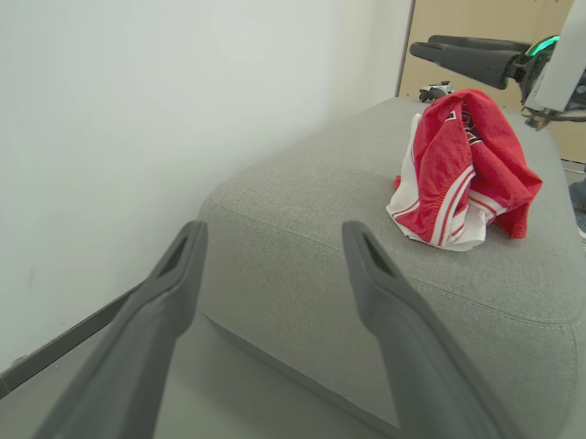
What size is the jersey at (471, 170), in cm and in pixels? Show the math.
Physical size ≈ 18.3 cm
Edges: (448, 249), (492, 102)
Size in the image = √((492 − 448)² + (249 − 102)²) = 153 px
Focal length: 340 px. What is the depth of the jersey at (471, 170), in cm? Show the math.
Distance = focal length × physical size ÷ size in the image = 340 × 18.3 ÷ 153 = 40.7 cm
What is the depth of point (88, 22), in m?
0.570
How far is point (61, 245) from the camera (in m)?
0.641
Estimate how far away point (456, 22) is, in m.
1.766
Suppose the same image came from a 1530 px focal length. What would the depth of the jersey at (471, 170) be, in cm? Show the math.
Distance = focal length × physical size ÷ size in the image = 1530 × 18.3 ÷ 153 = 183.0 cm
